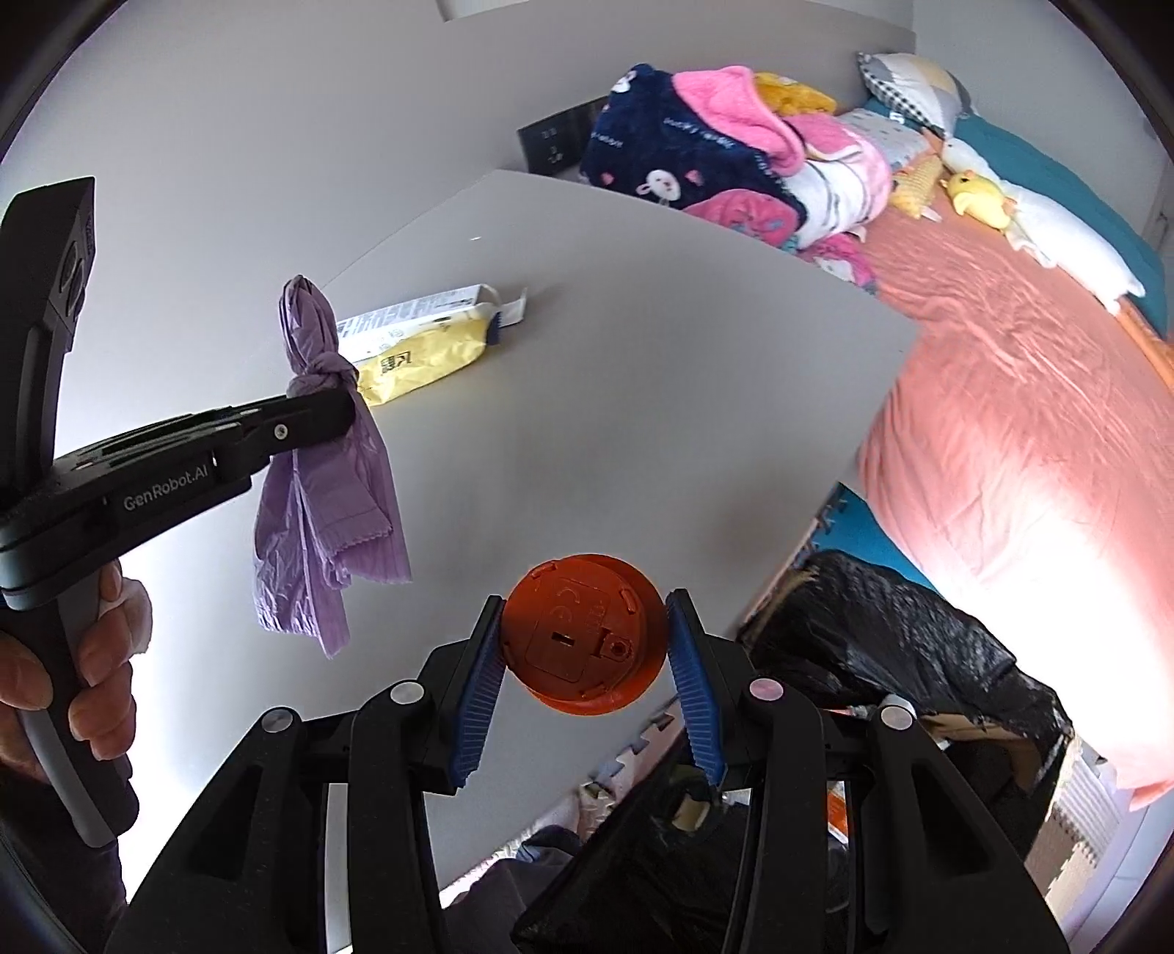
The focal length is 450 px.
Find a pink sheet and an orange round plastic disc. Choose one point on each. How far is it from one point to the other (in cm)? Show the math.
Pink sheet: at (955, 478), depth ≈ 55.2 cm
Orange round plastic disc: at (585, 624), depth ≈ 10.0 cm
Gap in the image plane ≈ 60.4 cm
Depth gap = 55.2 - 10.0 = 45.2 cm
Straight-line distance = √(gap in the image plane² + depth gap²) = √(60.4² + 45.2²) = 75.4 cm
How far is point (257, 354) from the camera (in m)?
0.36
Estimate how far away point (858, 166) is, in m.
0.50
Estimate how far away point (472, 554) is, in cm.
22.2
